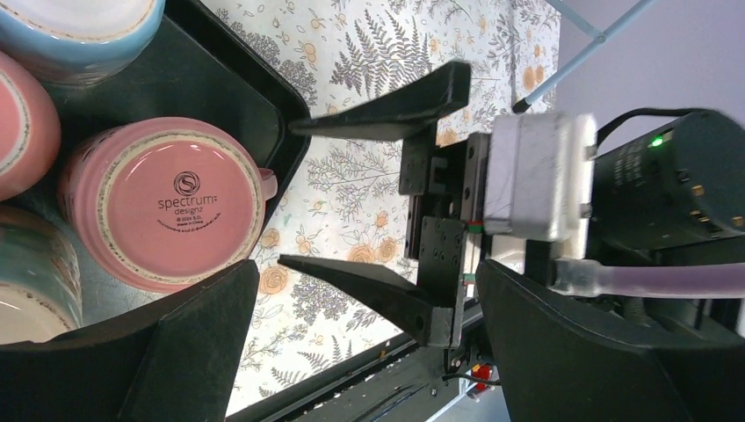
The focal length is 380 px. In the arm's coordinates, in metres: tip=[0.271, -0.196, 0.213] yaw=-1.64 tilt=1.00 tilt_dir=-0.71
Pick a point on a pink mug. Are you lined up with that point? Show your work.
Pink mug: at (29, 119)
Spot straight below the gripper: (263, 232)
Gap right in the picture ≈ -0.093 m
Gap up in the picture ≈ 0.056 m
Picture right, in the arm's axes = (cos(yaw), sin(yaw)) = (cos(-1.64), sin(-1.64)) = (-0.069, -0.998)
Picture up, in the arm's axes = (-sin(yaw), cos(yaw)) = (0.998, -0.069)
Move = gap right · picture right + gap up · picture up = -0.093 · (-0.069, -0.998) + 0.056 · (0.998, -0.069) = (0.062, 0.089) m
New position = tip + move = (0.271, -0.196) + (0.062, 0.089) = (0.333, -0.107) m
Distance to move = √(0.062² + 0.089²) = 0.108 m
Lined up (within 0.02 m)? 0.108 ≥ 0.02, so no
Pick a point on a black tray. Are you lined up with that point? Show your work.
Black tray: at (200, 78)
Spot straight below the gripper: (263, 232)
Gap right in the picture ≈ 0.009 m (measured in the arm's xy plane; from this camera angle, the point appears left of the landing spot)
Gap up in the picture ≈ 0.103 m
Picture right, in the arm's axes = (cos(yaw), sin(yaw)) = (cos(-1.64), sin(-1.64)) = (-0.069, -0.998)
Picture up, in the arm's axes = (-sin(yaw), cos(yaw)) = (0.998, -0.069)
Move = gap right · picture right + gap up · picture up = 0.009 · (-0.069, -0.998) + 0.103 · (0.998, -0.069) = (0.102, -0.016) m
New position = tip + move = (0.271, -0.196) + (0.102, -0.016) = (0.373, -0.212) m
Distance to move = √(0.102² + (-0.016)²) = 0.103 m
Lined up (within 0.02 m)? 0.103 ≥ 0.02, so no
